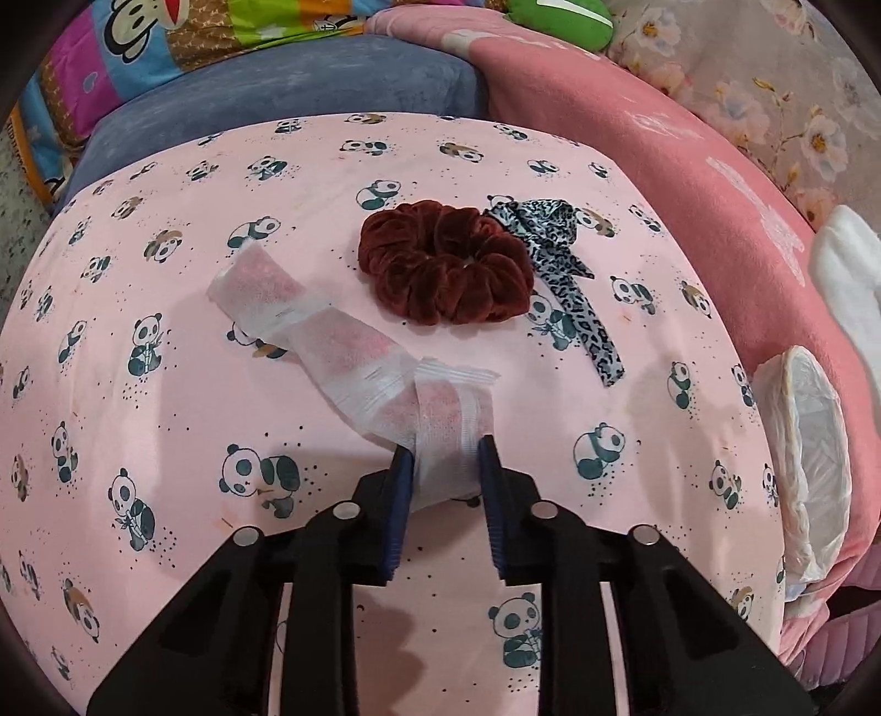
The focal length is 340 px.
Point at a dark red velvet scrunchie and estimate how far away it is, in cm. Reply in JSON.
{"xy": [446, 264], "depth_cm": 13.4}
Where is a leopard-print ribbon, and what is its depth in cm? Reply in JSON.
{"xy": [556, 259], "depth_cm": 17.1}
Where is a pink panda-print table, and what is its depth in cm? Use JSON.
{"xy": [165, 440], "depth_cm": 10.4}
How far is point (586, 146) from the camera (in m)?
0.298
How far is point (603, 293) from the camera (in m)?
0.183
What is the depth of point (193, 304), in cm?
13.3
